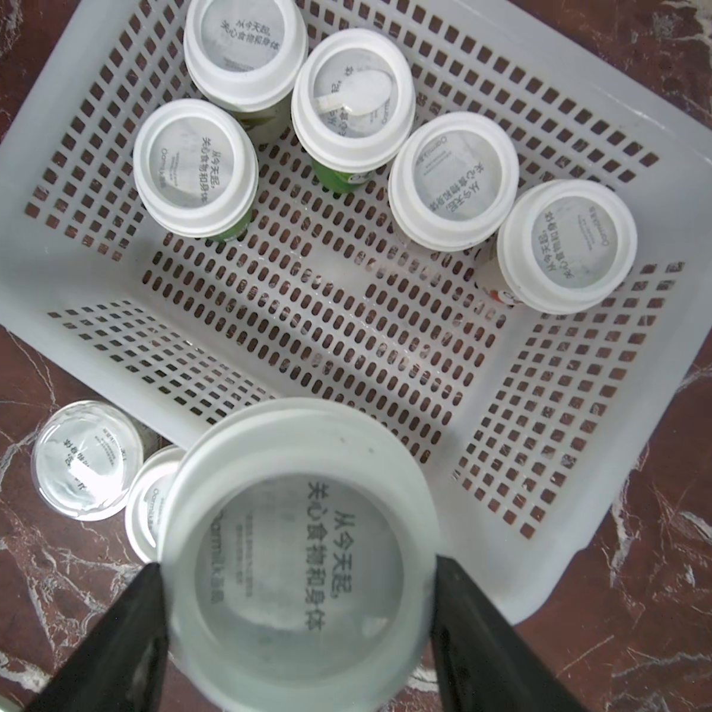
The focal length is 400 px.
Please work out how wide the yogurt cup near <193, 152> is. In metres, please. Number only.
0.069
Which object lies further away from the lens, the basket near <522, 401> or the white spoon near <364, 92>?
basket
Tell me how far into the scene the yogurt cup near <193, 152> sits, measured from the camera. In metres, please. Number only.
0.232
